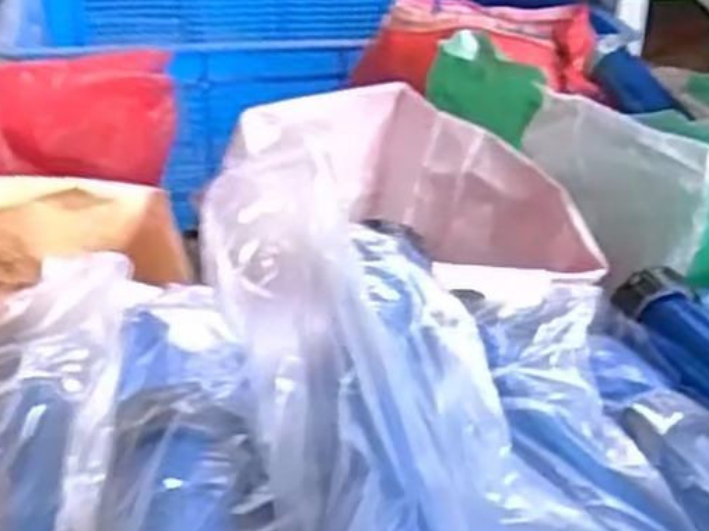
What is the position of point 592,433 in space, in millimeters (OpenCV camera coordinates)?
(136, 97, 597)

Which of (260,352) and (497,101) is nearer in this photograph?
(260,352)

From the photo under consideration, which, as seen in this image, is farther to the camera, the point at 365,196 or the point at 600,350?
the point at 365,196

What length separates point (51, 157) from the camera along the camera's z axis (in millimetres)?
1172

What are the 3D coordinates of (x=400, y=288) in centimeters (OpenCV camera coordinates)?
(2.6, 1.3, 59.0)

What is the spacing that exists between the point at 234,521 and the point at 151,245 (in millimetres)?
417

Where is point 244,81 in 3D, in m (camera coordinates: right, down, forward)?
(-0.130, -0.221, 1.319)

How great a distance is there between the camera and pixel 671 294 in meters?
0.719

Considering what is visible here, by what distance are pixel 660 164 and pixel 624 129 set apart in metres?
0.041

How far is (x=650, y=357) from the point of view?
0.701 m

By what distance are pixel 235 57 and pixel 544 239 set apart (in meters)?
0.557

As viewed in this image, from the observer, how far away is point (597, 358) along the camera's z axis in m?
0.689

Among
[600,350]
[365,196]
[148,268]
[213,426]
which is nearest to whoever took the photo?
[213,426]

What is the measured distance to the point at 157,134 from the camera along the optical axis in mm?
1245

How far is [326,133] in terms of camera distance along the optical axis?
950 millimetres

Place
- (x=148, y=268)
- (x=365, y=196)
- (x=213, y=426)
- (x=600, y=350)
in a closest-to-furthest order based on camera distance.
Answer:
(x=213, y=426), (x=600, y=350), (x=148, y=268), (x=365, y=196)

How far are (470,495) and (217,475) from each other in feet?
0.376

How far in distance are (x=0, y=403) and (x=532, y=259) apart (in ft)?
1.738

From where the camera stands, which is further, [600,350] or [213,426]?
[600,350]

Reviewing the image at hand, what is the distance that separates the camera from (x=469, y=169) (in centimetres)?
93.1

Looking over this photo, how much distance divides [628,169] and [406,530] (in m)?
0.489

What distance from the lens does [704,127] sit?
90.2 centimetres

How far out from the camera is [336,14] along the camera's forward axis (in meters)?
1.725
